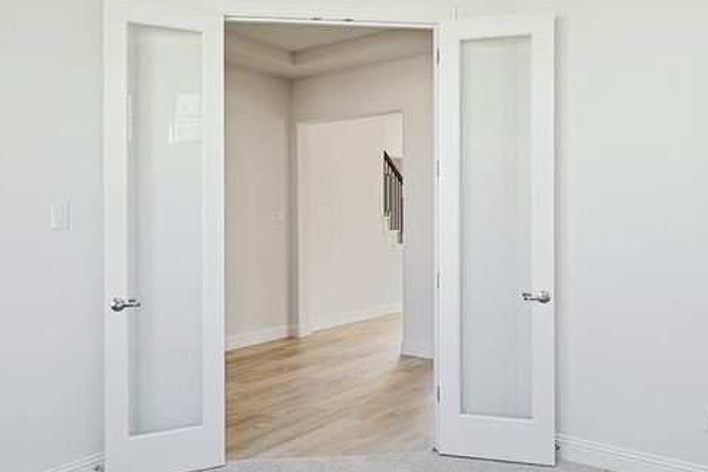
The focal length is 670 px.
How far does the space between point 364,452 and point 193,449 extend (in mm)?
924

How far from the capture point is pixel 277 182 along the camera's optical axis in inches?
268

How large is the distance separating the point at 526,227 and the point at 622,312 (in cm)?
63

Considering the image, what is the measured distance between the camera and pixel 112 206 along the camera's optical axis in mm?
3076

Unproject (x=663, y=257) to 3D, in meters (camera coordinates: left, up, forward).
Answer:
(-1.47, -0.10, 3.26)

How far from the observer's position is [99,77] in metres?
3.16

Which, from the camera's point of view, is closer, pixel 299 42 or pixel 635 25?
pixel 635 25

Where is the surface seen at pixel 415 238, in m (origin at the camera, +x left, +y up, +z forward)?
(-0.55, -0.02, 6.07)

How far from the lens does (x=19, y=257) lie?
2847mm

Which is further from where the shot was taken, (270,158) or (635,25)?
(270,158)

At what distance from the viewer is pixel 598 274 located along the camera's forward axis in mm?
3461

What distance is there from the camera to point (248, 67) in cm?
629

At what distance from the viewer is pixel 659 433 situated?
3.29 metres

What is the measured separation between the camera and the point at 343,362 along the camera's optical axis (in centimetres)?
580

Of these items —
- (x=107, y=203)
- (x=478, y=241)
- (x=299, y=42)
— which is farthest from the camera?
(x=299, y=42)

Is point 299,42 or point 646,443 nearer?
point 646,443

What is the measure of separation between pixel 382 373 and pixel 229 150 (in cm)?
252

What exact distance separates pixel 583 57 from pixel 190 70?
2019mm

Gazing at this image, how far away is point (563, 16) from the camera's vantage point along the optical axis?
3.54m

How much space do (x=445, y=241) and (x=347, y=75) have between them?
3.33m

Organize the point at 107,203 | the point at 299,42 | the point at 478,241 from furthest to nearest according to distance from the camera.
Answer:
the point at 299,42 → the point at 478,241 → the point at 107,203

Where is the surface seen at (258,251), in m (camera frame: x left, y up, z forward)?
(0.96, -0.15, 6.59)

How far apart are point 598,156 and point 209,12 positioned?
211 cm
